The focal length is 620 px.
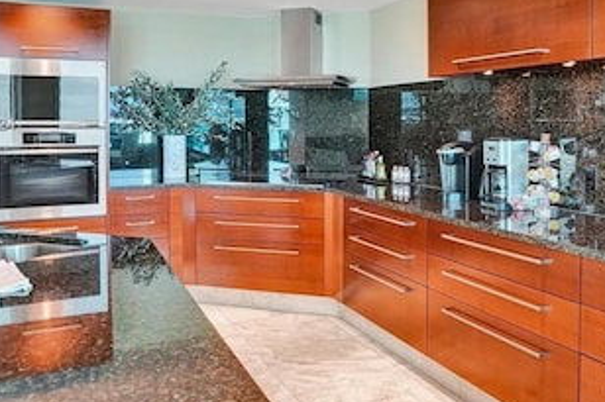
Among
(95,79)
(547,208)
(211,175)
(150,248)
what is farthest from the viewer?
(211,175)

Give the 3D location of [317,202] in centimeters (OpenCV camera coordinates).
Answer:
(10, 0, 382)

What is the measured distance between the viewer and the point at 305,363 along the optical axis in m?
3.23

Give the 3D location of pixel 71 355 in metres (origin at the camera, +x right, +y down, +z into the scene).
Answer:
(-0.39, 0.26, 1.18)

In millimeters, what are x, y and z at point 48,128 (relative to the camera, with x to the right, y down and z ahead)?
(-1461, -445, 3840)

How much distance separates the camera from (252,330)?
12.3 feet

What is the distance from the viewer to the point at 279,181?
413 cm

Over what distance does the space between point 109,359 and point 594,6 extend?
1990 mm

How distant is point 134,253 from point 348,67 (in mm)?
2627

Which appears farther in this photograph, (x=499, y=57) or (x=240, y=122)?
(x=240, y=122)

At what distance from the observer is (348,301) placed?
3719mm

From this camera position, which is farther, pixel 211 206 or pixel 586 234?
pixel 211 206

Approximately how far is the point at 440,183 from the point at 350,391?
1331mm

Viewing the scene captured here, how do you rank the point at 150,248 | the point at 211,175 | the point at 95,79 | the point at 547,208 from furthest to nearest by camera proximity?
the point at 211,175, the point at 95,79, the point at 547,208, the point at 150,248

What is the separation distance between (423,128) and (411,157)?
225 mm

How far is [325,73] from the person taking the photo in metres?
4.25

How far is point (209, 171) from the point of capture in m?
4.74

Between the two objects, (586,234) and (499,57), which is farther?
(499,57)

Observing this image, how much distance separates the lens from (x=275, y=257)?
3.99 meters

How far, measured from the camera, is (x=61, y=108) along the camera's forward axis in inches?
152

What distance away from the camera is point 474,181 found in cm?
324

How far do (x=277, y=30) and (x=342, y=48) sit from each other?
0.61 m
